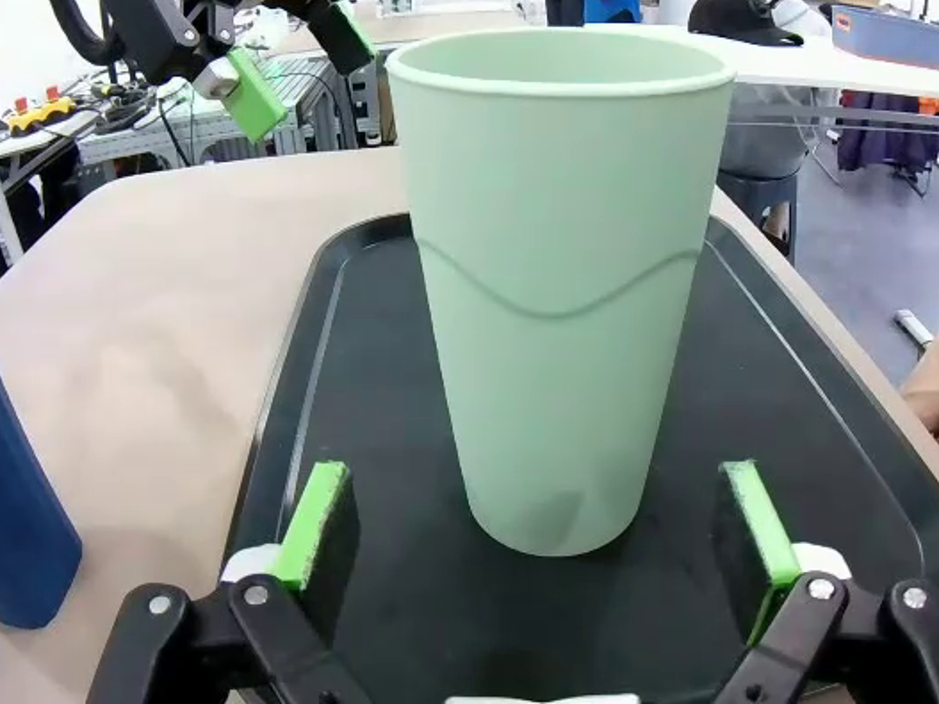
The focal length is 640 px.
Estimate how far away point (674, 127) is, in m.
0.131
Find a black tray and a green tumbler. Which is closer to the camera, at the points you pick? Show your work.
Black tray: pixel (449, 613), depth ~ 18.8 cm
Green tumbler: pixel (560, 147), depth ~ 12.6 cm
Comparison: 12.6 < 18.8
Closer to the camera: green tumbler
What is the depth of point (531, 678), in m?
0.169
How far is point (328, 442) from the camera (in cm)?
25.4
